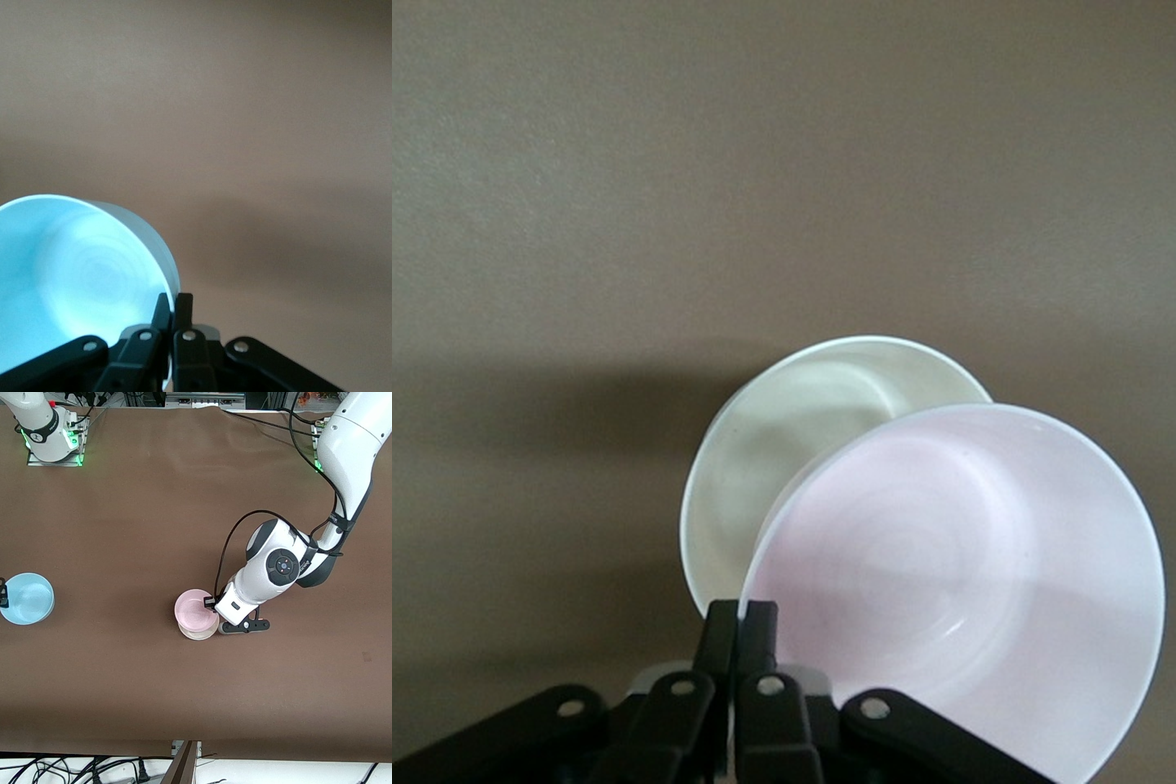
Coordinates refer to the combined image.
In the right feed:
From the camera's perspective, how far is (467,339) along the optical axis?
20.1 centimetres

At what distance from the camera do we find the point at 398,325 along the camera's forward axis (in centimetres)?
19.4

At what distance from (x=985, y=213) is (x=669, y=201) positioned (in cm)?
12.4

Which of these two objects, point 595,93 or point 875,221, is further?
point 875,221

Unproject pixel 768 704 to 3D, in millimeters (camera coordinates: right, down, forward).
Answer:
(-3, 55, 111)

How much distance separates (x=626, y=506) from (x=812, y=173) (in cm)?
13.6

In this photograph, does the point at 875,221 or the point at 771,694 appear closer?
the point at 771,694

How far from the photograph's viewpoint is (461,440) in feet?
0.674

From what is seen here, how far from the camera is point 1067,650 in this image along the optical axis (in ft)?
0.586

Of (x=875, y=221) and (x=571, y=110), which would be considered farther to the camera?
(x=875, y=221)

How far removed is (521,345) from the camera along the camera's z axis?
0.206 metres

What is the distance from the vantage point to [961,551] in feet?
0.644

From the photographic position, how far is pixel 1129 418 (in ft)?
0.951

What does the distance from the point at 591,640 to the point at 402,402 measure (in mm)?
107

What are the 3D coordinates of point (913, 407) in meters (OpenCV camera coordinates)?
(0.051, 0.006, 0.247)

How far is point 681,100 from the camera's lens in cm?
20.7

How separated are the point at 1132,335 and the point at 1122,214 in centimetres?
5.3

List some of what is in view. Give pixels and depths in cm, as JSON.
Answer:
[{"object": "white bowl", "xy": [792, 443], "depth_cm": 23.7}, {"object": "pink bowl", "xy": [972, 571], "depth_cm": 19.6}]
